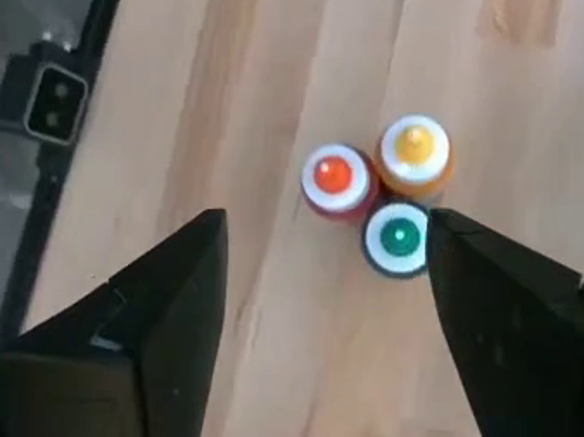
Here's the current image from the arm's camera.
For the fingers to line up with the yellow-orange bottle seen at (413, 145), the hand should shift 4 cm to the right.
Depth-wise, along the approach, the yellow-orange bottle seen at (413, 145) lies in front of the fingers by 11 cm.
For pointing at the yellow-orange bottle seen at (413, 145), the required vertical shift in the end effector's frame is down.
